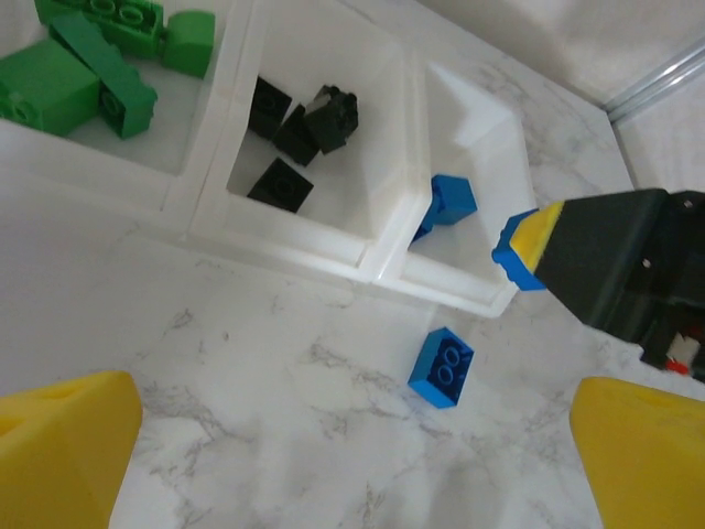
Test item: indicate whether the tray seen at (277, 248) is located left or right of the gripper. left
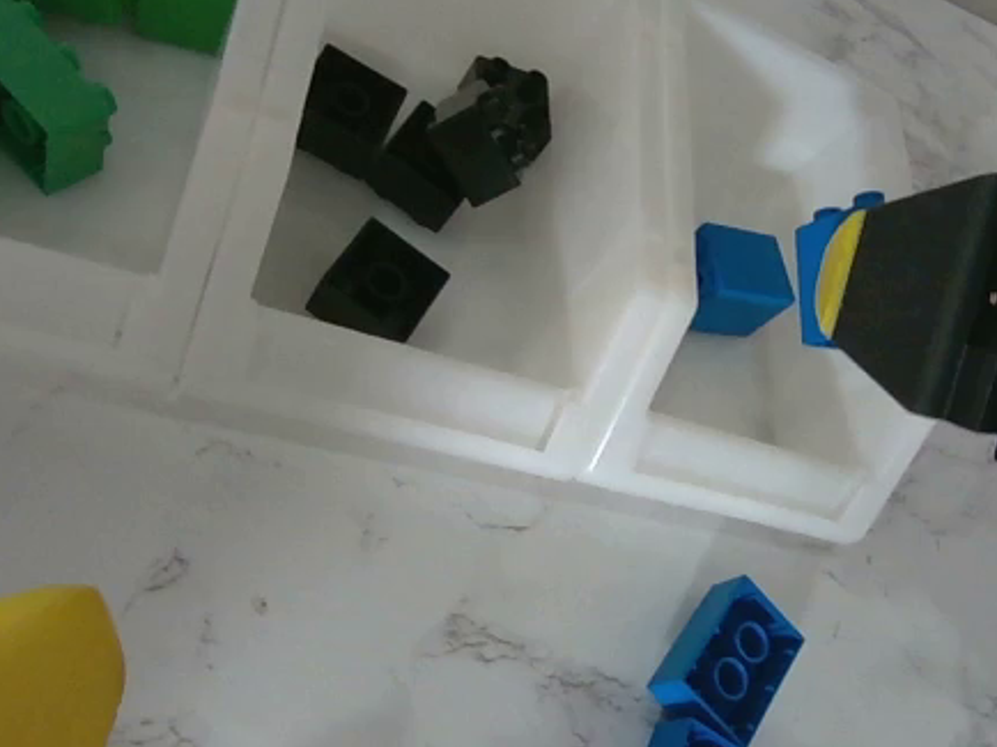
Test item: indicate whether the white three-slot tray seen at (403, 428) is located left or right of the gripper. left
